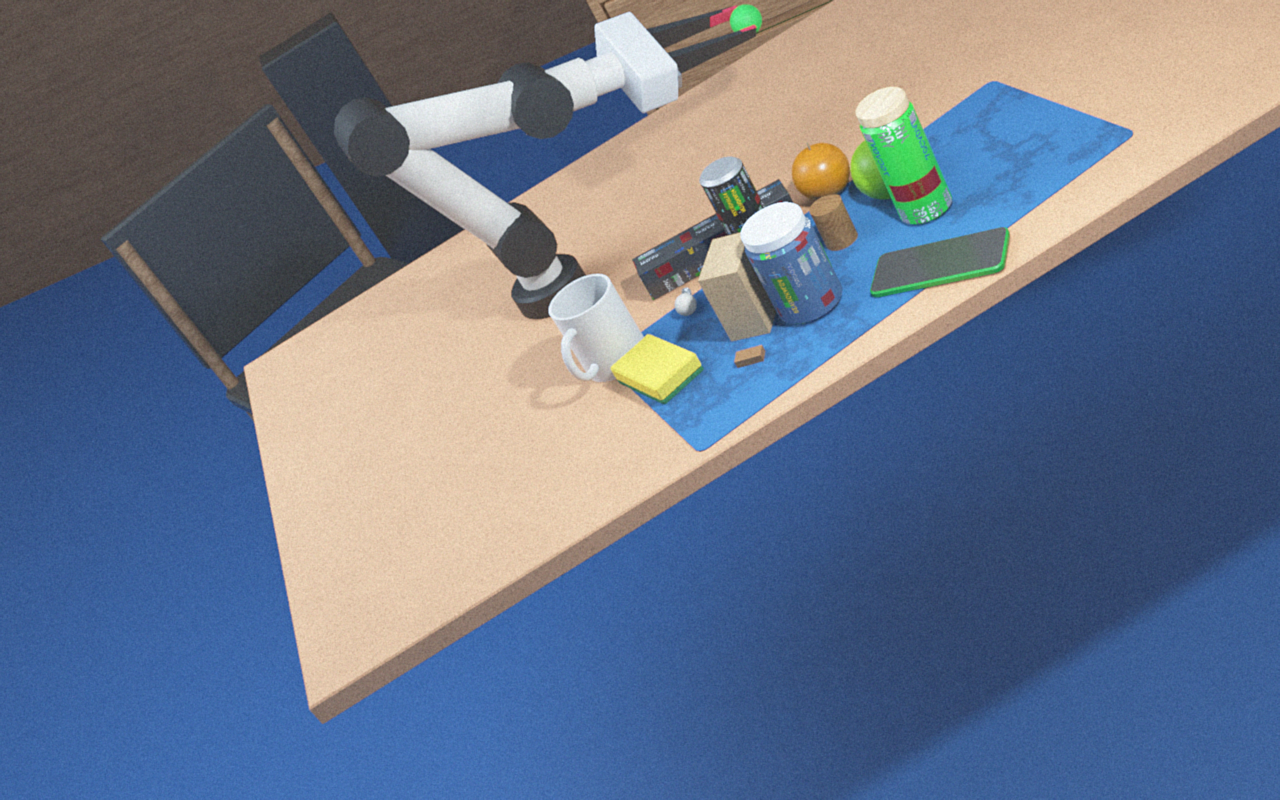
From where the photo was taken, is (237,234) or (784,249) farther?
(237,234)

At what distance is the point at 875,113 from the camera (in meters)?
1.706

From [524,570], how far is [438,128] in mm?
551

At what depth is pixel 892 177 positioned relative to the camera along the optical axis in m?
1.748

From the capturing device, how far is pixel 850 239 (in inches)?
71.57

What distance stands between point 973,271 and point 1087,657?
2.861 ft

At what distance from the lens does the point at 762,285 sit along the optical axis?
1767 mm

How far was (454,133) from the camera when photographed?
73.90 inches

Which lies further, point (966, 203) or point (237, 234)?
point (237, 234)

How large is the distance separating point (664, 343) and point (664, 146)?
52.1cm

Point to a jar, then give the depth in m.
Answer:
[903, 156], 1.726 m

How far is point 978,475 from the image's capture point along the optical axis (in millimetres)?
2695

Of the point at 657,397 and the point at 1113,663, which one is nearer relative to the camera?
the point at 657,397

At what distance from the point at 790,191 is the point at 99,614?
7.750ft

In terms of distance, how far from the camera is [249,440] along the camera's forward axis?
4.001m

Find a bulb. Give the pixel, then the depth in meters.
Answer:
[685, 303], 1.850 meters

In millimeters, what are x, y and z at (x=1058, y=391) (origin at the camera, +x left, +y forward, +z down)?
(-722, 2760, -15)

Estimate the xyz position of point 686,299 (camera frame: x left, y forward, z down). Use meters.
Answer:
(-0.054, 1.851, -0.116)

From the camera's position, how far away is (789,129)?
2100 mm
